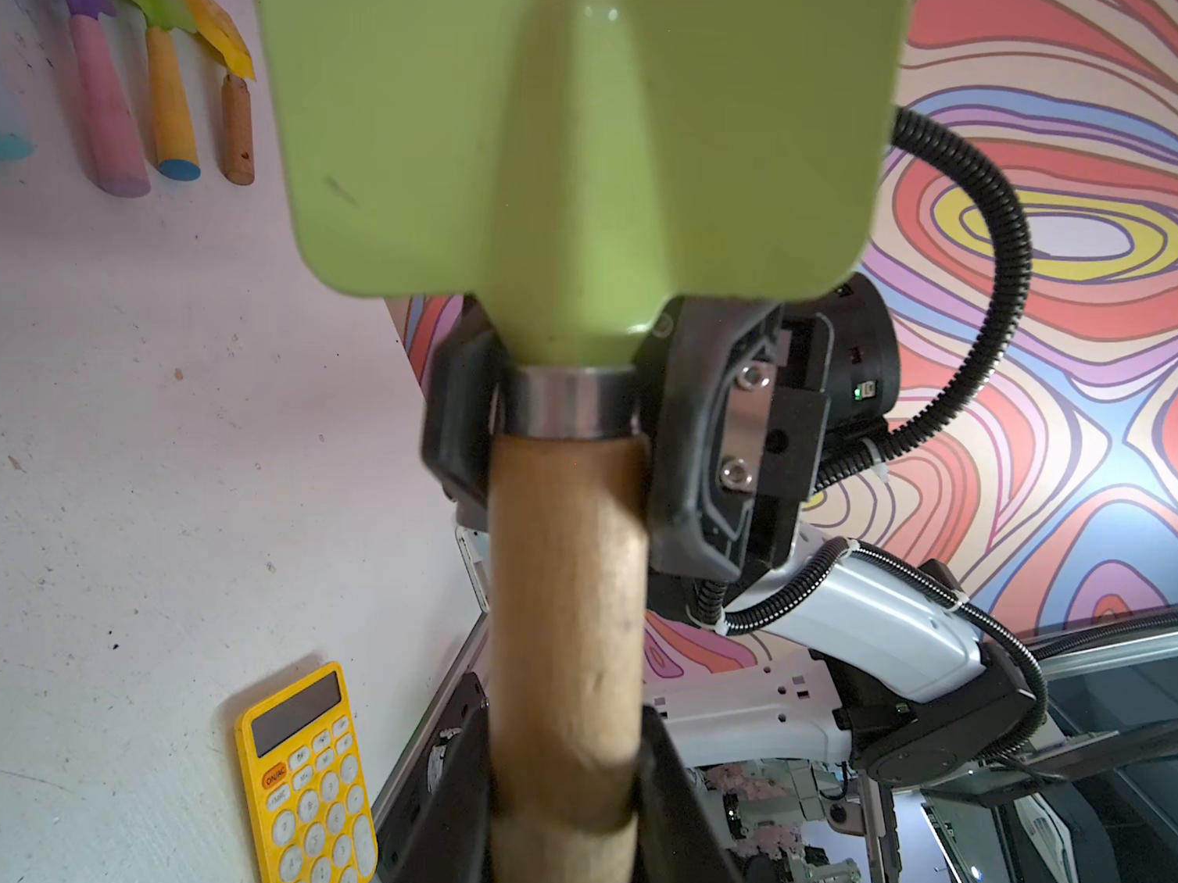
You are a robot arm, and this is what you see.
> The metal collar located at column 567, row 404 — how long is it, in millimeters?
about 19 mm
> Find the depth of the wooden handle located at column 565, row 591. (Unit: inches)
about 2.7 in
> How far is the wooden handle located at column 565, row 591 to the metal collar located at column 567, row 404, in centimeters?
about 2.3 cm
